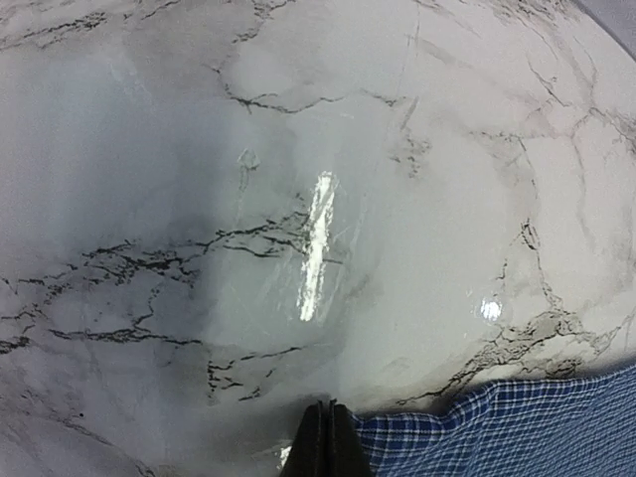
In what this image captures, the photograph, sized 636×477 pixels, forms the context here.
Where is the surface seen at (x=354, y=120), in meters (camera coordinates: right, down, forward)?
(0.009, -0.037, 0.095)

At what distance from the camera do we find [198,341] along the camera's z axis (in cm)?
8.6

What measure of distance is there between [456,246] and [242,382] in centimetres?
8.0

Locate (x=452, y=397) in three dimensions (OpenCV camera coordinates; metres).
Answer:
(0.047, 0.056, 0.109)

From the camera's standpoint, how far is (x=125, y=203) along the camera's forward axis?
0.262 ft

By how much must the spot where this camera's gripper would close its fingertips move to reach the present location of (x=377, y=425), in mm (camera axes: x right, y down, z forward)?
(16, 6, 5)

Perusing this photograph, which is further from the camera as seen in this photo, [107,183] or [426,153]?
[426,153]

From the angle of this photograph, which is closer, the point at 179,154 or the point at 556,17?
the point at 179,154

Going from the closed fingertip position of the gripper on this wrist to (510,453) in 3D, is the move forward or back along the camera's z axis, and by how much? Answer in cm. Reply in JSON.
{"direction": "forward", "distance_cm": 2.8}

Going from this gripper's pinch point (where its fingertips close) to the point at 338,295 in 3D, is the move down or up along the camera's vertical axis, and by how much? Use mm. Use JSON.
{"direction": "up", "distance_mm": 39}

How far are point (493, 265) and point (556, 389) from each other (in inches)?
2.98

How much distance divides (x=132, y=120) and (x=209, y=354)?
6.9 centimetres

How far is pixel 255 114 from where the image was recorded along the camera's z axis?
8.8 cm

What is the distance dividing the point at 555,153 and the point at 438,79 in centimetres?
6.5

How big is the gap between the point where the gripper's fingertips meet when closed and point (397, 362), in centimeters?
2.9

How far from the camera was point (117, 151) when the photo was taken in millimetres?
78

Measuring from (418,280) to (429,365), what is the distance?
0.030m

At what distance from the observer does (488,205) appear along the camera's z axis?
0.109 meters

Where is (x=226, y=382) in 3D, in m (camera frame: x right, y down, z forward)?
(-0.028, 0.040, 0.089)

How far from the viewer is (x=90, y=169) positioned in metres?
0.076

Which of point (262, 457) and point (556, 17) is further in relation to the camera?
point (556, 17)

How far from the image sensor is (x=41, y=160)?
0.235 ft

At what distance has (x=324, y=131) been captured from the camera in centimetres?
9.3

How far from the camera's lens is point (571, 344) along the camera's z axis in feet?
0.420
